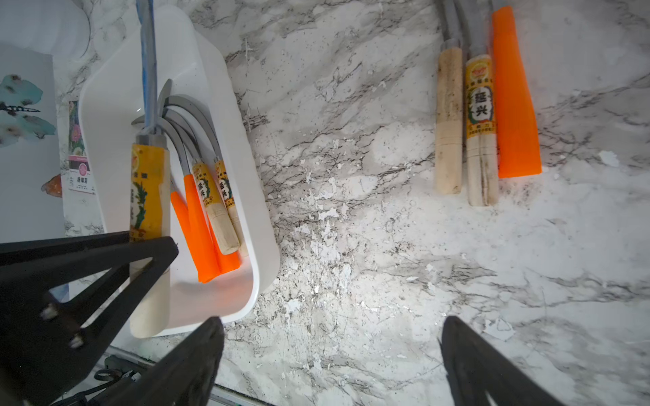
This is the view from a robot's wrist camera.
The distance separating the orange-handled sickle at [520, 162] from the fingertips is 0.212 m.
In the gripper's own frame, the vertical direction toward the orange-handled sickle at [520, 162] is up.
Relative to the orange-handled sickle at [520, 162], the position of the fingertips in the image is lower.
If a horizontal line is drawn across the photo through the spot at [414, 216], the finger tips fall below it.
